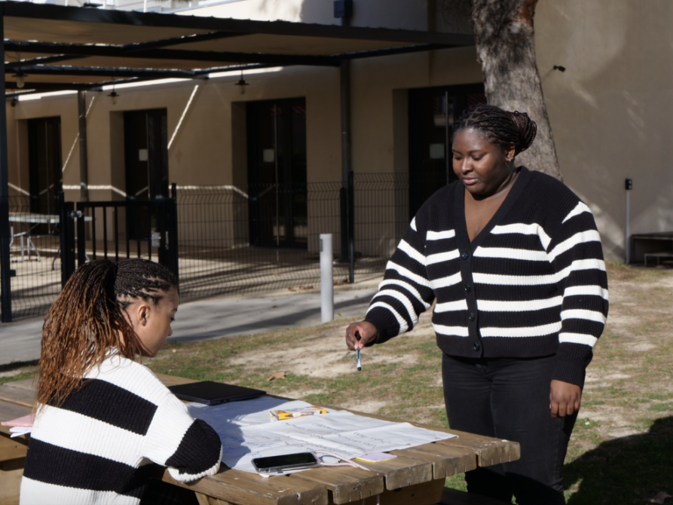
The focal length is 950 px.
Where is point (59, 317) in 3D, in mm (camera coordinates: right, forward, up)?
(-774, 2658, -182)

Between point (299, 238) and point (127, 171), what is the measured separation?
5.27 metres

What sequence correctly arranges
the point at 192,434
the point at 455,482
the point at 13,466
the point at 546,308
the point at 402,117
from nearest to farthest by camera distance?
the point at 192,434 < the point at 546,308 < the point at 13,466 < the point at 455,482 < the point at 402,117

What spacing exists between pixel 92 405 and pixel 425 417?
3.87 m

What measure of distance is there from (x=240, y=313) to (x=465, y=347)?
7.51m

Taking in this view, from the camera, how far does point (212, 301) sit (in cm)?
1176

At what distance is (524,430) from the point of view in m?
3.29

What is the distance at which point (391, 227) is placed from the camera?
15996 millimetres

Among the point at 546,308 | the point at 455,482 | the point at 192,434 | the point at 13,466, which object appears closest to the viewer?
the point at 192,434

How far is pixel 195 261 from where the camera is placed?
628 inches

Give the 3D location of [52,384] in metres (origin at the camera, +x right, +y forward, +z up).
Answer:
(-0.79, 2.63, -0.36)

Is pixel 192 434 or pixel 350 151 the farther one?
pixel 350 151

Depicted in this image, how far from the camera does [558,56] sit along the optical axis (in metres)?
14.0

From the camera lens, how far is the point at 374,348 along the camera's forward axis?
27.7ft

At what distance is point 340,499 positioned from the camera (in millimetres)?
2495

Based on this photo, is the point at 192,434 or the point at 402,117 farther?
the point at 402,117

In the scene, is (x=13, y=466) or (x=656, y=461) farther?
(x=656, y=461)

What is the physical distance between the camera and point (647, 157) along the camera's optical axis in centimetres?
1472

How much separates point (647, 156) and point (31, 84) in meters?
11.8

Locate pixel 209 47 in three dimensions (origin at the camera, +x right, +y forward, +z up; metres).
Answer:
(-1.84, 13.82, 2.98)

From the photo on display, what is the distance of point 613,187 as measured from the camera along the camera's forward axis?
14392mm

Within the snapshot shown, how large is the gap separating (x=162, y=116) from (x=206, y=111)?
1.74 m

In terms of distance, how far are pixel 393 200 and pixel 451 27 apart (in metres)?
2.94
